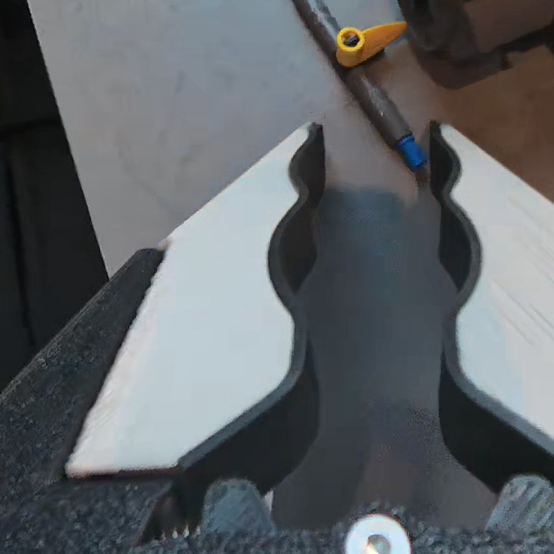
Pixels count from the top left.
Q: Guess how far the spot at pixel (223, 45) is from the lens.
1: 16.4 centimetres
2: 30.0 centimetres
A: 1
Q: What's the camera depth reading for the spot at pixel (493, 383)?
1: 11.5 centimetres
2: 7.1 centimetres
A: 2
Q: The spot at pixel (369, 270) — depth?
1: 27.7 centimetres
2: 4.3 centimetres
3: 14.9 centimetres
4: 8.0 centimetres
A: 3
Q: Depth of the spot at pixel (478, 78) from the viewer?
1: 14.7 centimetres
2: 24.3 centimetres
A: 1
Q: From the camera's point of view, which is nearer: the spot at pixel (310, 545) or the spot at pixel (56, 219)?
1: the spot at pixel (56, 219)
2: the spot at pixel (310, 545)
A: 2
